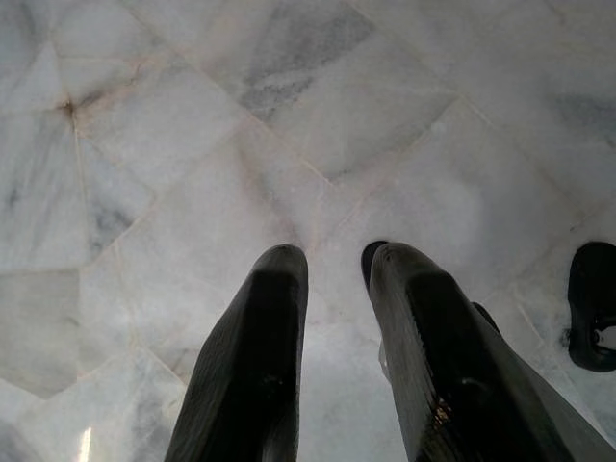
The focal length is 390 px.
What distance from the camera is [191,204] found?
71.9cm

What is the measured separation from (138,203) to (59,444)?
1.680 feet

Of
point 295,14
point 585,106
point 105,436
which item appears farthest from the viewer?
point 105,436

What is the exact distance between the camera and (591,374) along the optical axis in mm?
621

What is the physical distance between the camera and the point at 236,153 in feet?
2.31

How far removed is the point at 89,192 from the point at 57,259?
0.488ft

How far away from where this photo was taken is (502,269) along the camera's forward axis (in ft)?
2.08

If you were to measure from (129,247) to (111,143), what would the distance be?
202 millimetres

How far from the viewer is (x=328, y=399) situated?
685mm

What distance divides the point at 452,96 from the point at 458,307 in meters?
0.66

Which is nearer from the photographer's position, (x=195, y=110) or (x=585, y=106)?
(x=585, y=106)

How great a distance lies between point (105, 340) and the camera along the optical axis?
75.5 centimetres

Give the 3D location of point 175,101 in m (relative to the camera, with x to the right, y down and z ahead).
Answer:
(-0.250, -0.238, 0.723)

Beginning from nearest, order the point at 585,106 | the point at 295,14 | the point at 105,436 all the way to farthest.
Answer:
the point at 585,106, the point at 295,14, the point at 105,436

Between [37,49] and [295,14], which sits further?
[37,49]

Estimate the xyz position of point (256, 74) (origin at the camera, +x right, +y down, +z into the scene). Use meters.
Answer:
(-0.097, -0.278, 0.697)

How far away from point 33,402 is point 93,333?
0.671 feet

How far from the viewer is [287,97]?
0.69 m

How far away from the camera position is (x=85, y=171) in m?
0.76

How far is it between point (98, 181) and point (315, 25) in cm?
49.8

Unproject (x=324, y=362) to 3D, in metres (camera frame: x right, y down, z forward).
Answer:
(0.024, 0.231, 0.684)

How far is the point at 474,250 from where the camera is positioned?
641mm

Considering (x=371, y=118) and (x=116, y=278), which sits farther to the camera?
(x=116, y=278)
